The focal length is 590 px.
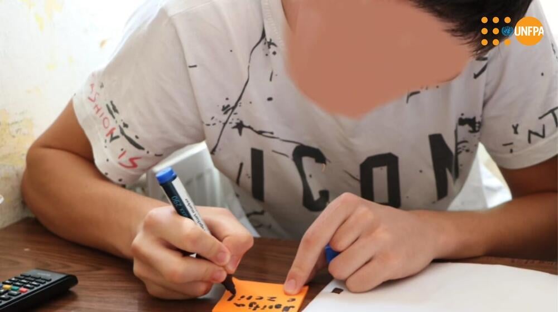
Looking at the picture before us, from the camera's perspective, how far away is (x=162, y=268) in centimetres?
56

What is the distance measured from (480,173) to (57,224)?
70 centimetres

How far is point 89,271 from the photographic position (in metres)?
0.66

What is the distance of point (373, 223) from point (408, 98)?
19 cm

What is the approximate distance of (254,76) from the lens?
73 cm

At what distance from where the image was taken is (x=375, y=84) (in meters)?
0.63

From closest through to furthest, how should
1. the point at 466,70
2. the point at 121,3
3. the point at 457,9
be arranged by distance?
the point at 457,9
the point at 466,70
the point at 121,3

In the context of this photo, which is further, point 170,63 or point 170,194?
point 170,63

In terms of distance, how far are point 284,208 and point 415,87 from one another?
0.87 feet

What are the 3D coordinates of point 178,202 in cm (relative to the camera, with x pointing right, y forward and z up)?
(-10, 56, -4)

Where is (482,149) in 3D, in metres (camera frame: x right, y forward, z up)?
(0.38, 1.10, 0.01)

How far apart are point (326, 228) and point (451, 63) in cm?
21

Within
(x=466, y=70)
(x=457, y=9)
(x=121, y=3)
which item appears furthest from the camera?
(x=121, y=3)

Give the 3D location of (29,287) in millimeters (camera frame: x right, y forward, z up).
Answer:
(-246, 582, -130)

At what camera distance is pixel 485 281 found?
1.90ft

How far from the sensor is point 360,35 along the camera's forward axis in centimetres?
59

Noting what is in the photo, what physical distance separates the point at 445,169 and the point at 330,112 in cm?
18

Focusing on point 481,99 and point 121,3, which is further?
point 121,3

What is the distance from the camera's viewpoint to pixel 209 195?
1057mm

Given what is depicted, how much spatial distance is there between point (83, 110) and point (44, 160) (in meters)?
0.09

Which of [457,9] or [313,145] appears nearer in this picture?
[457,9]

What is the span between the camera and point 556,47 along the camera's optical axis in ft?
2.42

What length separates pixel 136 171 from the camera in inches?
29.7
